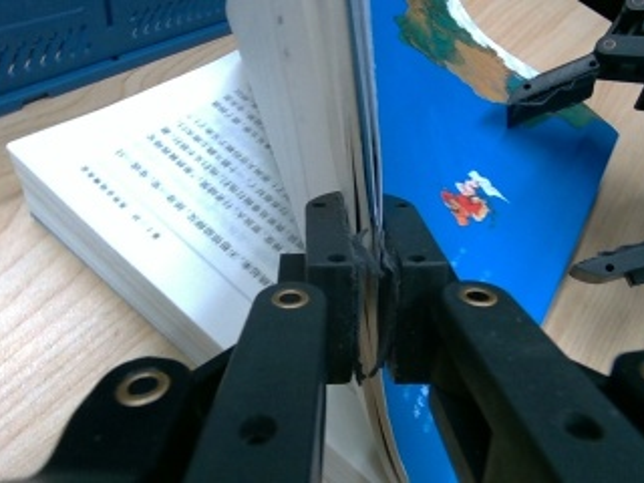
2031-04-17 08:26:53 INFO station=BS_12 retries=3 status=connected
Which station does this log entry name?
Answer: BS_12
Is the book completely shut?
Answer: No, it is open, with some of its pages and the cover lifted.
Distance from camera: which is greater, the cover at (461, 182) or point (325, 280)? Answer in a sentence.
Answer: Between the cover at (461, 182) and point (325, 280), the object deeper in the scene is the cover at (461, 182).
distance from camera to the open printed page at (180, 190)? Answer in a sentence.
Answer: The camera sees the open printed page at (180, 190) at a depth of 14.7 cm.
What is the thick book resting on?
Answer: A light wood-grain surface
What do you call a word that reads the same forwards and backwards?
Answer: A palindrome
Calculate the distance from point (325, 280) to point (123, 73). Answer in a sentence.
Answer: The segment joining point (325, 280) and point (123, 73) has a length of 18.5 cm.
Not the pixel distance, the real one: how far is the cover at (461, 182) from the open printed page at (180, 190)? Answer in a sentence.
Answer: A straight line from the cover at (461, 182) to the open printed page at (180, 190) would be 11.3 cm long.
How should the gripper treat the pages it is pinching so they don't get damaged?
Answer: Hold them with a light, steady grip and turn them slowly so they don't crease or tear.
